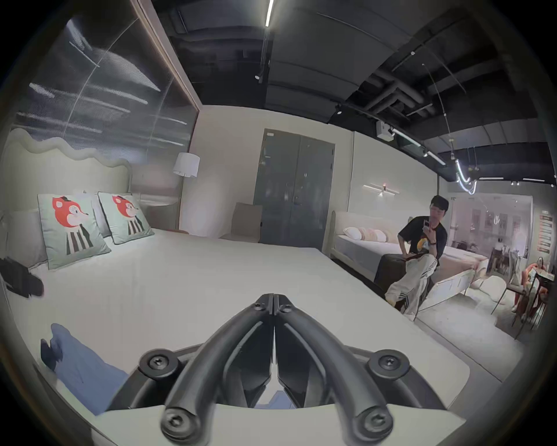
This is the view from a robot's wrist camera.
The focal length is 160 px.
Which lies at a shorter distance from the camera: the spot at x=137, y=172 or the spot at x=196, y=145? the spot at x=137, y=172
Which of the two, the spot at x=187, y=121 or the spot at x=366, y=173, is further from the camera? the spot at x=366, y=173
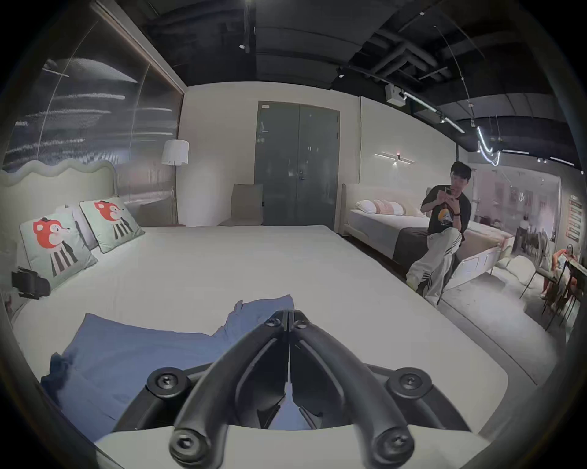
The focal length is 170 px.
Which lies at a shorter distance from the camera: the spot at x=264, y=114 or the spot at x=376, y=144? the spot at x=264, y=114
Which of the two, the spot at x=244, y=240 or the spot at x=285, y=193, is further from the camera? the spot at x=285, y=193
